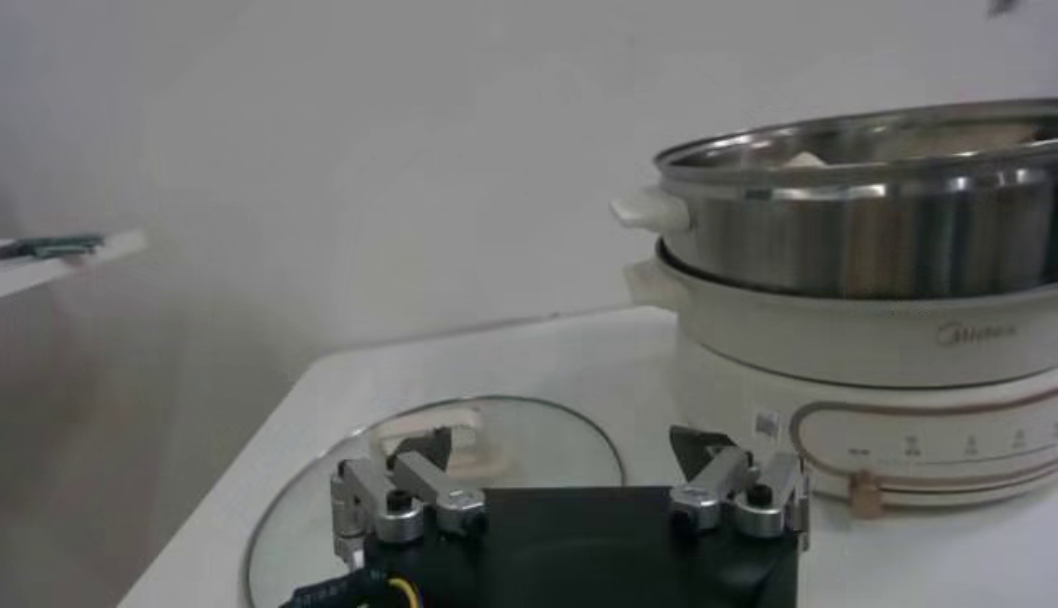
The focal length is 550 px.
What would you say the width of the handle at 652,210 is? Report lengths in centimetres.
5.3 cm.
